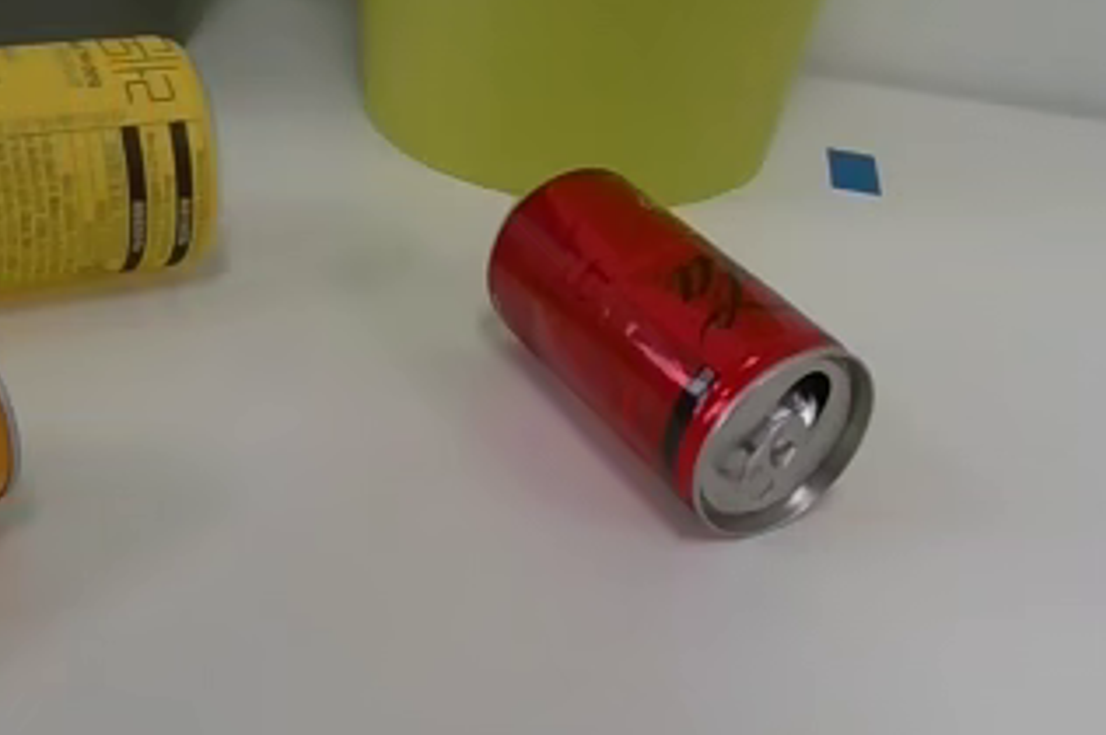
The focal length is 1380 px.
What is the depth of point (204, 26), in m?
0.57
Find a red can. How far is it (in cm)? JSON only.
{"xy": [743, 407], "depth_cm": 31.0}
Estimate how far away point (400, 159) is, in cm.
49.2
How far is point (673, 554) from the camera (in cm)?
33.4
